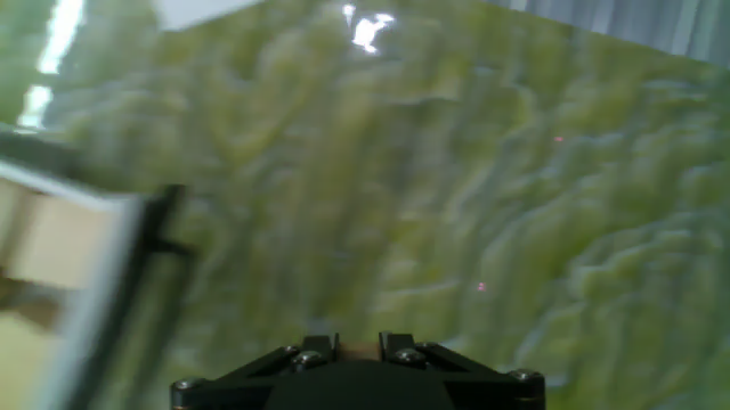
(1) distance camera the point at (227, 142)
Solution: 436 mm
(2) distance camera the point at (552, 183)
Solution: 461 mm
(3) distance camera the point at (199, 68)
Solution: 435 mm
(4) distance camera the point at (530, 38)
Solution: 461 mm
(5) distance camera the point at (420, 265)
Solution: 449 mm
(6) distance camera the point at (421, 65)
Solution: 451 mm
